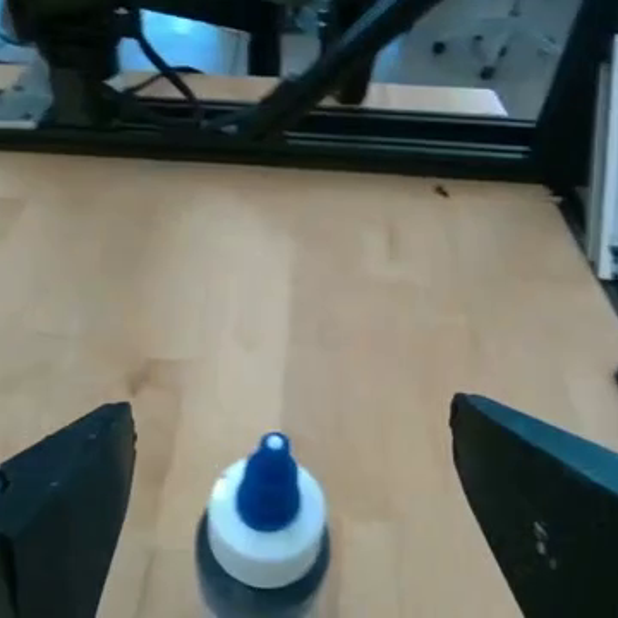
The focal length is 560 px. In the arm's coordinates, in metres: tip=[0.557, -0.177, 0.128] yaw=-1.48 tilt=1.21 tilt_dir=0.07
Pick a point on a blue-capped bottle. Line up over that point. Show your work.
Blue-capped bottle: at (261, 533)
Where the gripper would land: (286, 431)
Offset right in the image ≈ -0.004 m
Offset up in the image ≈ -0.010 m
Image right, in the arm's axes = (cos(yaw), sin(yaw)) = (cos(-1.48), sin(-1.48)) = (0.091, -0.996)
Image up, in the arm's axes = (-sin(yaw), cos(yaw)) = (0.996, 0.091)
Move = offset right × image right + offset up × image up = -0.004 × (0.091, -0.996) + (-0.010) × (0.996, 0.091) = (-0.010, 0.003) m
Target = tip + move = (0.557, -0.177) + (-0.010, 0.003) = (0.547, -0.174) m
Length of the move = √((-0.010)² + 0.003²) = 0.010 m
Lined up already (within 0.02 m)? 0.010 < 0.02, so yes
